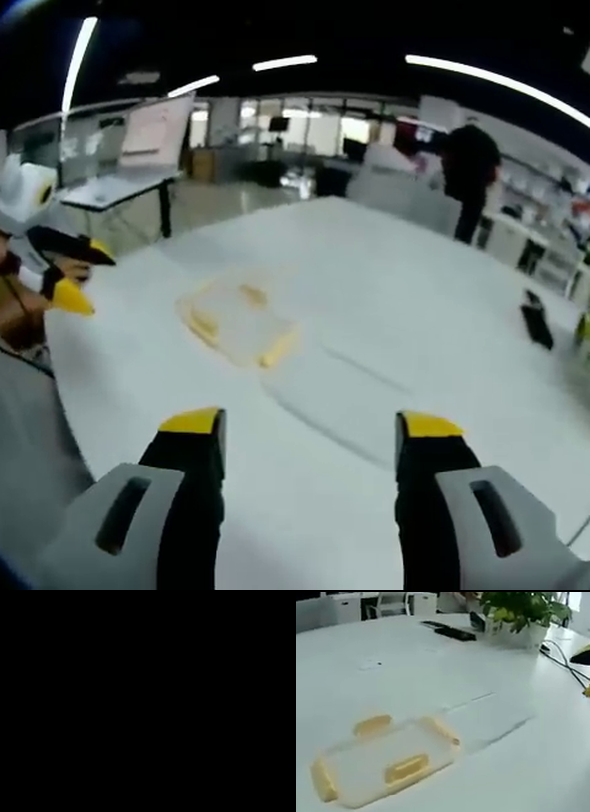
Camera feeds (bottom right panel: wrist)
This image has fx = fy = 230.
range the potted plant at (x=518, y=607) to the surface at (x=565, y=690): 35.9 cm
the potted plant at (x=518, y=607) z distance from camera: 73.6 cm
lens-to-surface at (x=349, y=794) distance: 23.2 cm
the surface at (x=336, y=730) distance from lens: 32.7 cm
camera-to-surface at (x=338, y=630) distance: 85.9 cm
range the surface at (x=349, y=794) to the surface at (x=565, y=740): 36.3 cm
the surface at (x=565, y=690) depth value: 55.8 cm
the surface at (x=336, y=730) → the surface at (x=338, y=630) length: 69.4 cm
